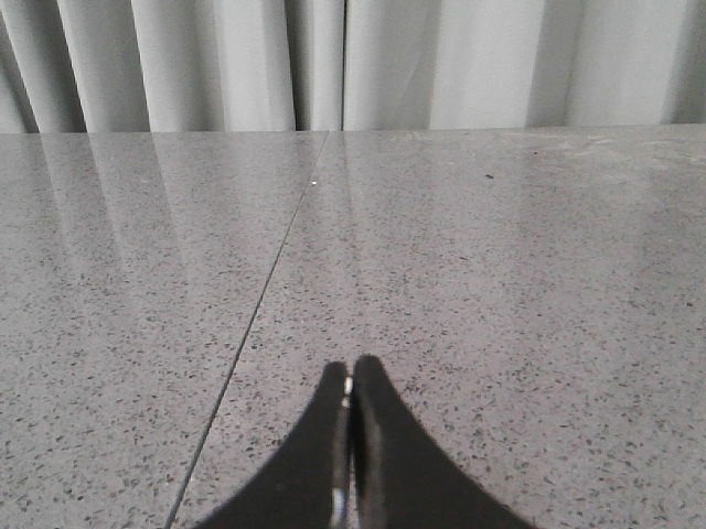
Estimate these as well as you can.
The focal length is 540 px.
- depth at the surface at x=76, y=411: 23cm.
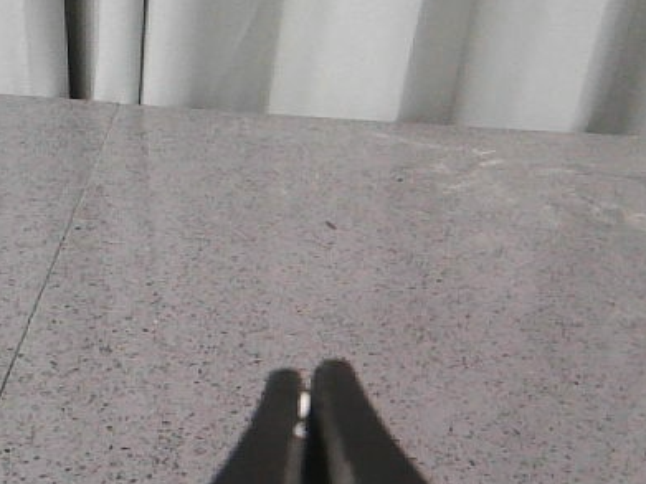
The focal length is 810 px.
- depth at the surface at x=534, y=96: 74cm.
